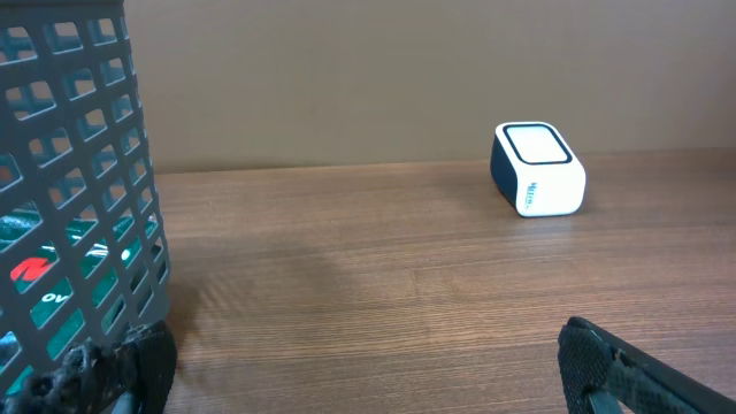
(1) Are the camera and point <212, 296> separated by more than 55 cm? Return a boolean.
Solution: False
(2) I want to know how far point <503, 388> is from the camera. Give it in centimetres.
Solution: 27.0 cm.
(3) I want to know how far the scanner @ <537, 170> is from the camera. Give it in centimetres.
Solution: 45.3 cm.
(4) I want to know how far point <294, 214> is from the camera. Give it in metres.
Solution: 0.493 m.
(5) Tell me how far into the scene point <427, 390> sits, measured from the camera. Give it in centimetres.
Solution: 27.1 cm.
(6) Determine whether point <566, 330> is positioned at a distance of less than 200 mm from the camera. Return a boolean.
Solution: True
